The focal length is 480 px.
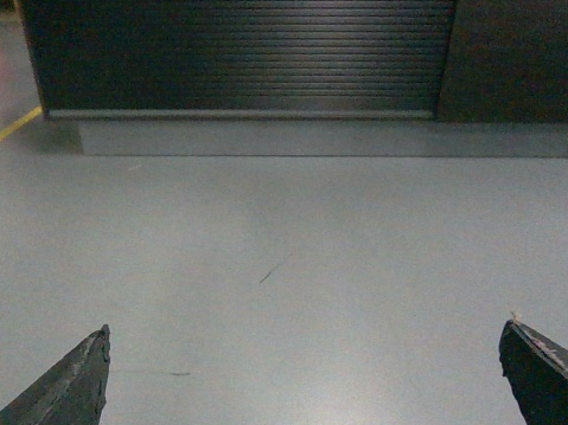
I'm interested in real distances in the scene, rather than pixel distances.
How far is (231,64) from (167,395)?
1179 mm

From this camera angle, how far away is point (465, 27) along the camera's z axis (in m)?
1.505

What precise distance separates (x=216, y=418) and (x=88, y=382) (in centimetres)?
76.1

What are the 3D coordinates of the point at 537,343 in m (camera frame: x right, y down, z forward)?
(0.046, 0.024, 0.088)

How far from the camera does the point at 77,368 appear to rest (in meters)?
0.082

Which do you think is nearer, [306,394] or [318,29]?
[306,394]

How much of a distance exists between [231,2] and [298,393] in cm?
124.8

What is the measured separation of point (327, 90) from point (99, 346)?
1.641m

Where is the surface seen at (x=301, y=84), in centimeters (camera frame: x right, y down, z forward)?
(6.0, -43.9, 166.1)

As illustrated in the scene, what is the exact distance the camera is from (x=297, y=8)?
1552 millimetres

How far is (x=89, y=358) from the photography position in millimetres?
86

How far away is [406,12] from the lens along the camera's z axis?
5.044 ft

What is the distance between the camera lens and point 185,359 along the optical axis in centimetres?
88.3

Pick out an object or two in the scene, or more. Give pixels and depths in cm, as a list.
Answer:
- checkout [247,24]: 158.9 cm

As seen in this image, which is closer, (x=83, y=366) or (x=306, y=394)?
(x=83, y=366)

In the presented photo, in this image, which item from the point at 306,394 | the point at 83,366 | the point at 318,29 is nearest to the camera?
the point at 83,366

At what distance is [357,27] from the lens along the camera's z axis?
1.567m

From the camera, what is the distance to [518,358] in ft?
0.302
